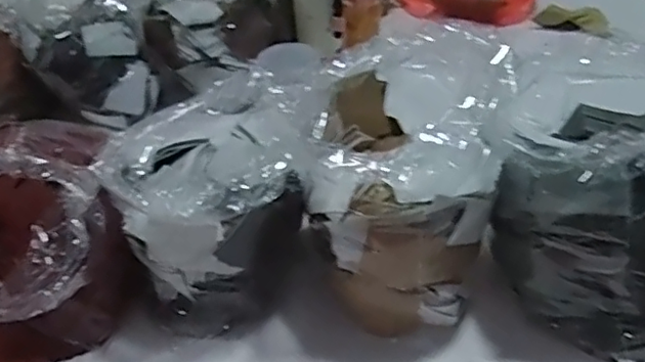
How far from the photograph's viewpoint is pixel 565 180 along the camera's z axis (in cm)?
48.4

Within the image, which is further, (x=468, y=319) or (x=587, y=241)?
(x=468, y=319)

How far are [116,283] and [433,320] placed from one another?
1.004ft

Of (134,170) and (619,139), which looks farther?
(134,170)

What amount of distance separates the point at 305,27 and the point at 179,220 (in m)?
0.55

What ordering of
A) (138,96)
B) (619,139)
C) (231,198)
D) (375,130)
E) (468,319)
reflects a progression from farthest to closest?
(138,96), (375,130), (468,319), (231,198), (619,139)

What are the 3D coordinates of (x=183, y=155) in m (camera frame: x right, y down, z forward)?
(-0.144, -0.026, 0.644)

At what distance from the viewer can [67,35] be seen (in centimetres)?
86.5

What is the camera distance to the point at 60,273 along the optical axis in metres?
0.54

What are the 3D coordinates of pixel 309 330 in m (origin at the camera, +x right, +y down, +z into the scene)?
(-0.012, 0.143, 0.591)

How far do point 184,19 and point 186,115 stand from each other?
0.35 meters

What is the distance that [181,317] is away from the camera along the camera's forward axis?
0.60 m

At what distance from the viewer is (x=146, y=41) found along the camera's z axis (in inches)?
35.00

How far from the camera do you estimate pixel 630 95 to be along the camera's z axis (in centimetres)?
62.0

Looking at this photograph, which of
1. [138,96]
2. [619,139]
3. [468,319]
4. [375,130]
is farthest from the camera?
[138,96]

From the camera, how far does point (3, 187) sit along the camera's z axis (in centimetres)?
63.3

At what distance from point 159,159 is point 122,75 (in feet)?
1.05

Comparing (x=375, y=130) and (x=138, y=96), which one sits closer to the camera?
(x=375, y=130)

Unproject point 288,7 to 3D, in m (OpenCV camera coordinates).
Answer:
(-0.056, -0.283, 1.007)

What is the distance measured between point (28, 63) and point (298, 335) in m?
0.60

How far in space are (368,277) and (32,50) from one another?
64.8cm

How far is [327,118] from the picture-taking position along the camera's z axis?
21.06 inches

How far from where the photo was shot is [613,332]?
0.54 meters
